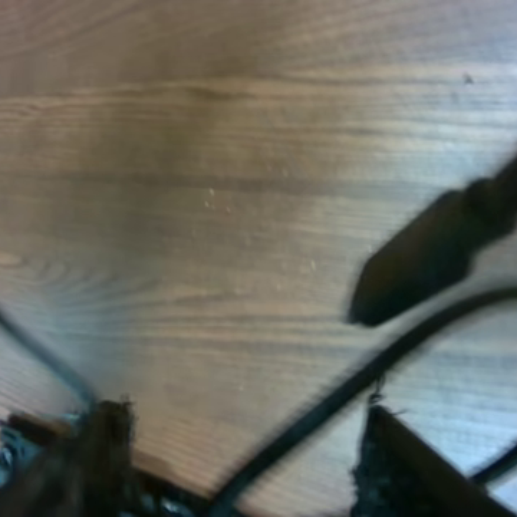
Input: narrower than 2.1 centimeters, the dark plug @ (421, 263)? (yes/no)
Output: No.
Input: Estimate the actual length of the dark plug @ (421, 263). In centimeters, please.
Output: ~11.8 centimeters.
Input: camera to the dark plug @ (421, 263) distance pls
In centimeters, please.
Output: ~29.6 centimeters.
